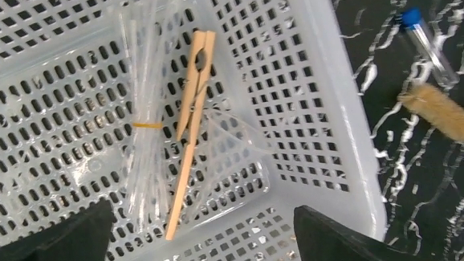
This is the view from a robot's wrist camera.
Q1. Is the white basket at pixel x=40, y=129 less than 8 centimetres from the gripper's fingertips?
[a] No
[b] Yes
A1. a

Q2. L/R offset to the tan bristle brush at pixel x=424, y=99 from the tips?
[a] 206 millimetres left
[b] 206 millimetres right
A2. b

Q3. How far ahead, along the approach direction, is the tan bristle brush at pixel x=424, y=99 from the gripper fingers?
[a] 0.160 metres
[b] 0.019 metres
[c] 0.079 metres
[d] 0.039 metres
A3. a

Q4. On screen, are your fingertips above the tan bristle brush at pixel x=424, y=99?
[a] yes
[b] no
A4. b

